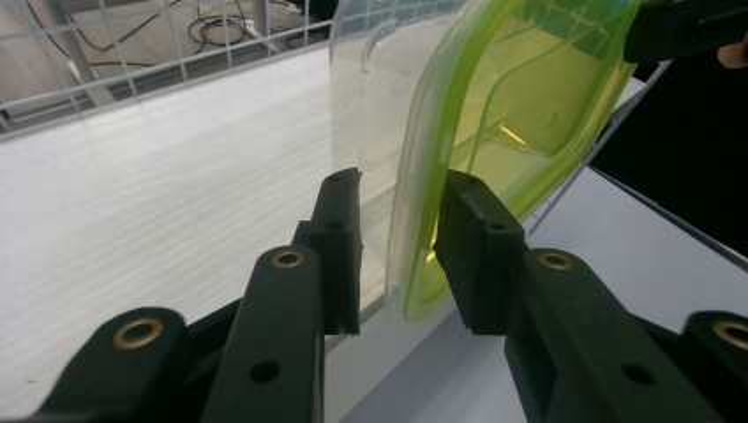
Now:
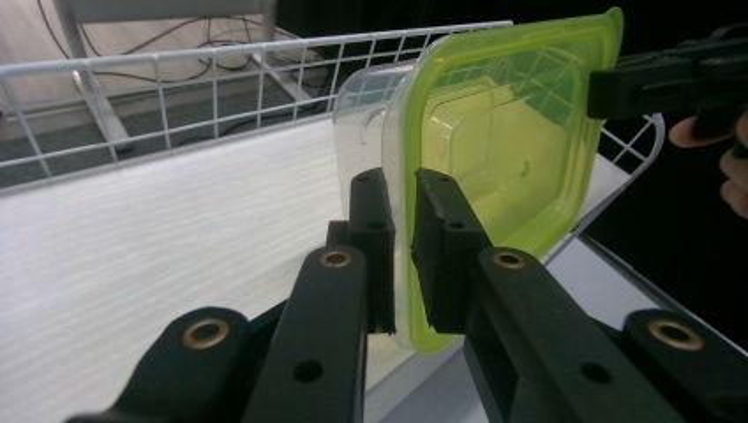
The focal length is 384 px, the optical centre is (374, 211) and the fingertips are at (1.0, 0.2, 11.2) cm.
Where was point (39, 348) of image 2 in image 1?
[9, 293]
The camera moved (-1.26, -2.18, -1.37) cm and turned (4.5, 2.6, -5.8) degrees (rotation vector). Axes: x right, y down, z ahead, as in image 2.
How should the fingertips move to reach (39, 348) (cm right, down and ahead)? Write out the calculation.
In image 1: (9, 293)
Lens distortion: small
Corrected for the turn = (9, 293) rotated by (-4.5, -2.6, 5.8) degrees = (-41, 289)
Shift in x = -41 - 39 = -80 px
Pixels from centre = -41 - 374 = -415 px
Depth = (focal length · move right - pixels from centre · move ahead) / shift = (384 · (-1.26) - (-415) · (-1.37)) / (-80) = (-483.84 - 568.55) / (-80) = -1052.39 / (-80) = 13.2 cm
Right of the camera = (x - centre x) · depth / focal length = (39 - 374) · 13.2 / 384 = -11.5 cm
Down from the camera = (y - centre y) · depth / focal length = (348 - 211) · 13.2 / 384 = 4.7 cm
From the fingertips = (right, down, depth) - fingertips = (-11.5, 4.7, 13.2) - (1.0, 0.2, 11.2) = (-12.5, 4.5, 2.0) cm
Between the fingers? no
